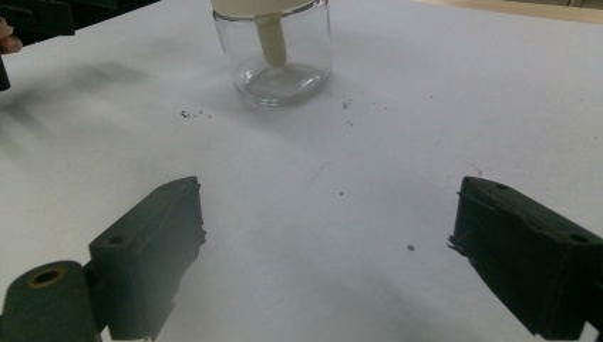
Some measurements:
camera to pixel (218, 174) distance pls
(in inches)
About 8 inches.
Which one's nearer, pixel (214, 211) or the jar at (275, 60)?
It looks like pixel (214, 211) is nearer.
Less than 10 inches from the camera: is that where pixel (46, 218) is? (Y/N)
Y
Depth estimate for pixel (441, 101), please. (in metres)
Maybe 0.22 metres.
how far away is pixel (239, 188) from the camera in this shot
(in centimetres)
19 centimetres, roughly.
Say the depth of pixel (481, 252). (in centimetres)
8 centimetres, roughly.
